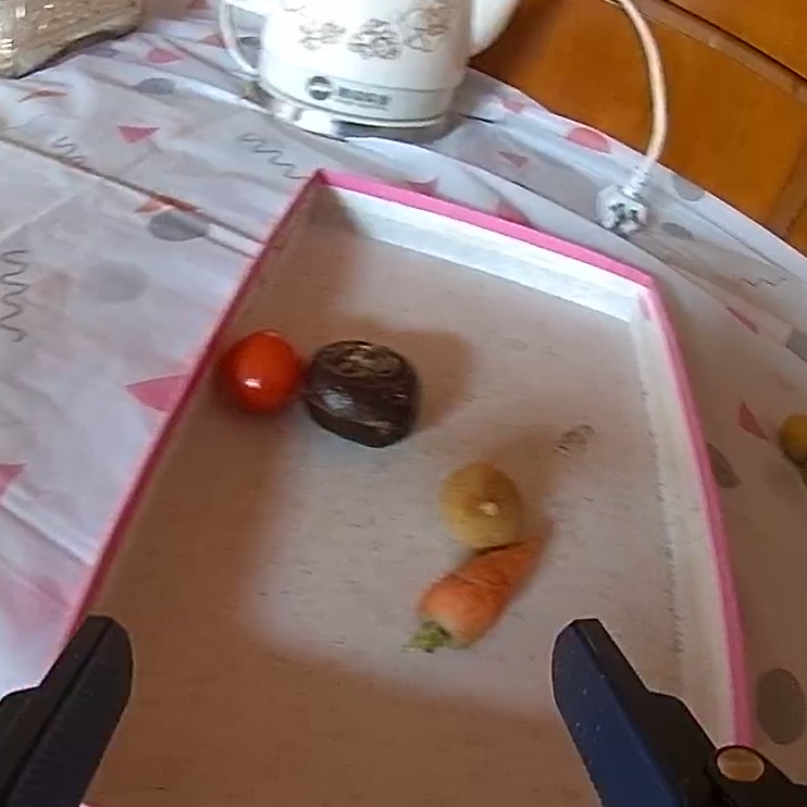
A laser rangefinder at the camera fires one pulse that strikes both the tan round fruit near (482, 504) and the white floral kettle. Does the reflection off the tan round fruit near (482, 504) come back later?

no

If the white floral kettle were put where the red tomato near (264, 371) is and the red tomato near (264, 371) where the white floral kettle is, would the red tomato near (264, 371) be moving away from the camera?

yes

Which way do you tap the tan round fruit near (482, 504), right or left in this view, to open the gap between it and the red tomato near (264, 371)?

right

